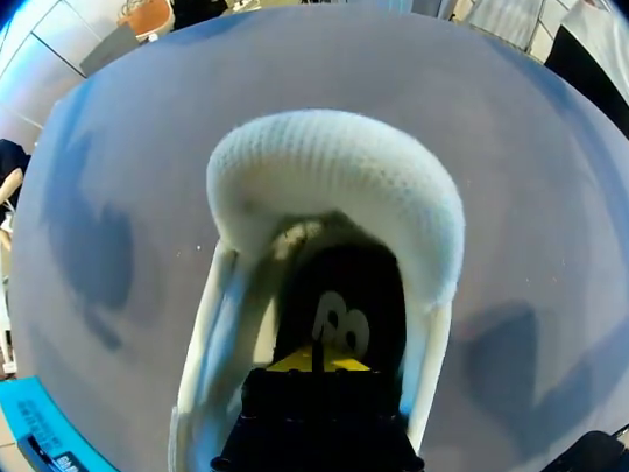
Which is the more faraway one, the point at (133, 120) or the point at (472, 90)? the point at (133, 120)
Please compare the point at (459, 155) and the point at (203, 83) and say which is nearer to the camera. the point at (459, 155)
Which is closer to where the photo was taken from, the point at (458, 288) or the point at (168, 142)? the point at (458, 288)
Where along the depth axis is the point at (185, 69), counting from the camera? 203mm
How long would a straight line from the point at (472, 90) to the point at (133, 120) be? 345mm
